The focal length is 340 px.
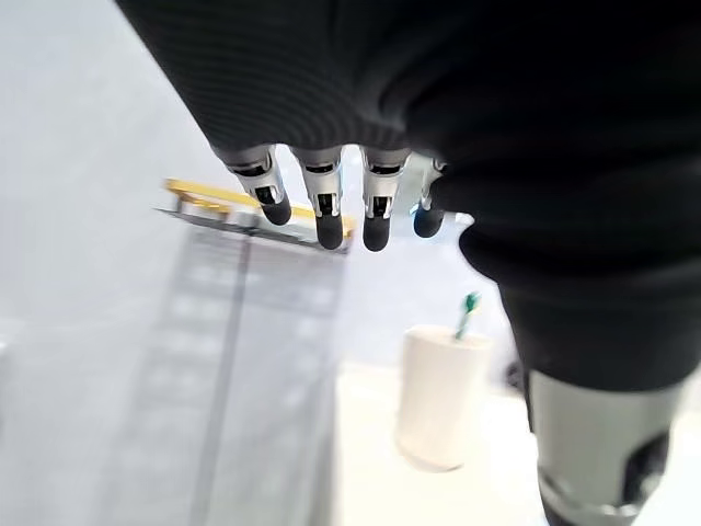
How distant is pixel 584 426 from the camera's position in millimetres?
77

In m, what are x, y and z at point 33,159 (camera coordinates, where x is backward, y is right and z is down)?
(-0.581, -0.561, -0.219)

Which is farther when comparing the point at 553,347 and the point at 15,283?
the point at 15,283

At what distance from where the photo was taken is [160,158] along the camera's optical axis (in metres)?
0.602

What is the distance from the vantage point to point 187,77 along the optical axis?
0.063 meters

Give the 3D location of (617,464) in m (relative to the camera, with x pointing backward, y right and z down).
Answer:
(-0.079, 0.061, 0.042)

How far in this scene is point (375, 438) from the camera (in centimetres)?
34.9

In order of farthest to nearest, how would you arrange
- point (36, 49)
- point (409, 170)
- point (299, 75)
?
point (36, 49)
point (409, 170)
point (299, 75)

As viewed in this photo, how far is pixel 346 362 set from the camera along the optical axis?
0.624m

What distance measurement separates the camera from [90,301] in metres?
0.593

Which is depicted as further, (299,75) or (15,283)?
(15,283)

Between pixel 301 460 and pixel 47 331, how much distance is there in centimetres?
49.7

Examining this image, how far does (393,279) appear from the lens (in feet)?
2.077

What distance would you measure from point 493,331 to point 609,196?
64.7 cm

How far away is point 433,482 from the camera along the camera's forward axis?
0.921 feet

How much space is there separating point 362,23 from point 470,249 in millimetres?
48

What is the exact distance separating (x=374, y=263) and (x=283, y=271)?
168 millimetres

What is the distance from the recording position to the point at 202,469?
23.73 inches

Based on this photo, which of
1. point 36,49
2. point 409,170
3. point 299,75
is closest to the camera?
point 299,75

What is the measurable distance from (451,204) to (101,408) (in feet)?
2.420

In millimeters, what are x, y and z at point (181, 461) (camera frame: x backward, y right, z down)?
(-601, -310, 311)

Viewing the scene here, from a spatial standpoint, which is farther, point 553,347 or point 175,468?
point 175,468

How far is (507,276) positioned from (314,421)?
2.015ft
